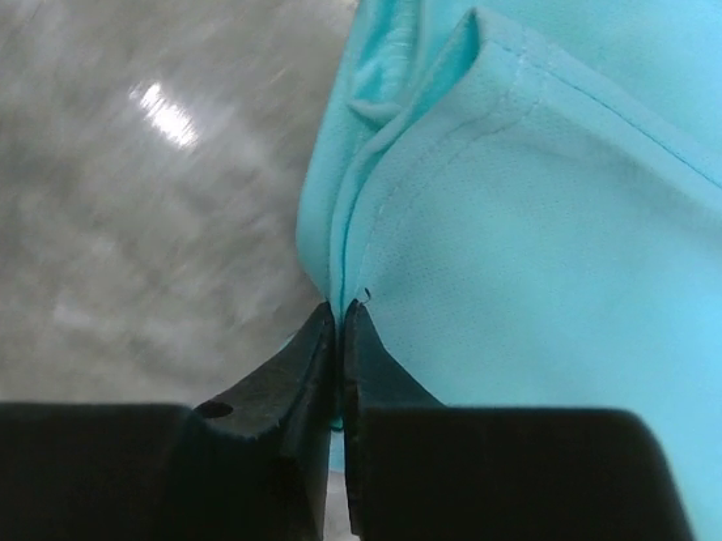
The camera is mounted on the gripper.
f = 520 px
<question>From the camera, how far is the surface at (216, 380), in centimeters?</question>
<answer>15.8 centimeters.</answer>
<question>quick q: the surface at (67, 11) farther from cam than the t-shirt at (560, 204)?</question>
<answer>No.</answer>
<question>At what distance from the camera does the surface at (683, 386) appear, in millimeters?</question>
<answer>176 millimeters.</answer>
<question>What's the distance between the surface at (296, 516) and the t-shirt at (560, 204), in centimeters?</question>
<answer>11.7 centimeters.</answer>
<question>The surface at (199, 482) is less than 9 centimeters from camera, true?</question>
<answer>Yes.</answer>
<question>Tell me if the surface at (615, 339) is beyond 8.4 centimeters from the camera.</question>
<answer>Yes.</answer>
